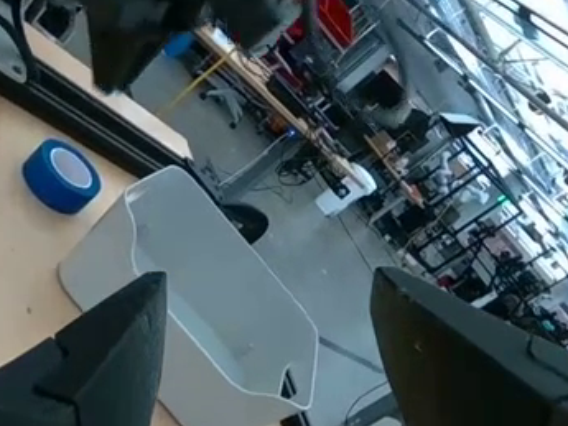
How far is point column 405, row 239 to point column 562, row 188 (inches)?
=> Around 50.1 inches.
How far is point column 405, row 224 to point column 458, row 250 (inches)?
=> Around 18.3 inches.
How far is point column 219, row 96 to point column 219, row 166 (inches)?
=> Around 49.5 inches.
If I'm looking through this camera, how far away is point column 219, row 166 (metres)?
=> Around 3.604 metres.
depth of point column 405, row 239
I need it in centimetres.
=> Around 471.0 centimetres.
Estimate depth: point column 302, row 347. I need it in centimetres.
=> Around 45.9 centimetres.
